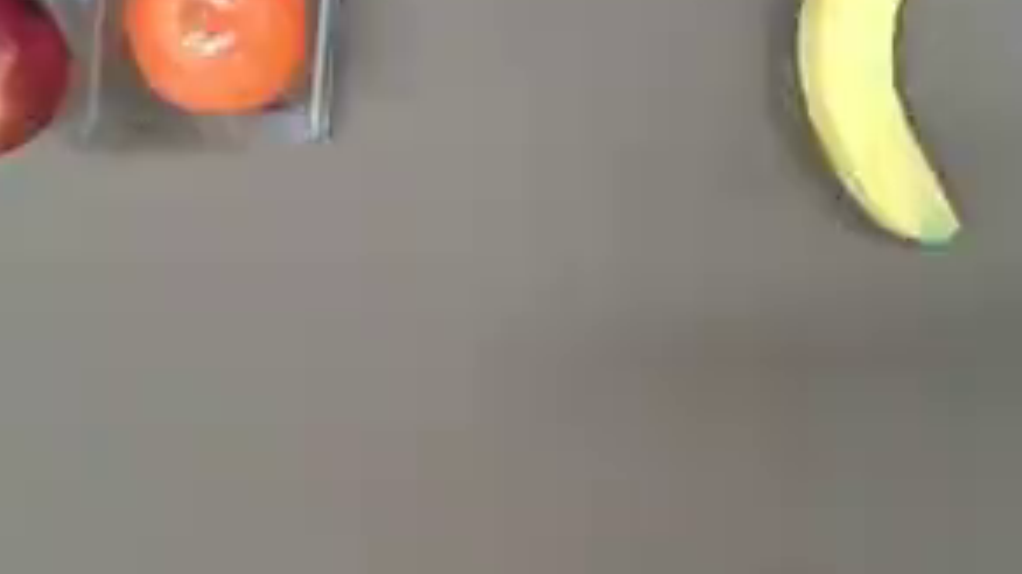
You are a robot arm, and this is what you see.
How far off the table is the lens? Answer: ~622 mm
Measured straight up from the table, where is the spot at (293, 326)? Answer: ~0 mm
